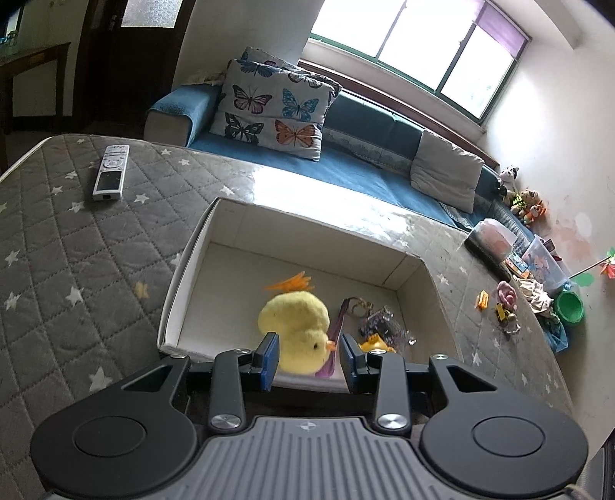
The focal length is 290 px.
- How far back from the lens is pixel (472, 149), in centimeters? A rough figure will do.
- Somewhere near 209 centimeters.
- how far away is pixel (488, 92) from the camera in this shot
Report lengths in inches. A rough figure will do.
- 82 inches, roughly.
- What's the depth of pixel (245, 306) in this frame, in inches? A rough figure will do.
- Roughly 11 inches.
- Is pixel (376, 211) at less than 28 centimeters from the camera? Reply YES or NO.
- NO
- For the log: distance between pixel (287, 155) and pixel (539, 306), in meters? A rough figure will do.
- They're about 1.60 meters apart.
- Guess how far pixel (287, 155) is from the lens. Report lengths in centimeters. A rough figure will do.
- Depth: 136 centimeters.
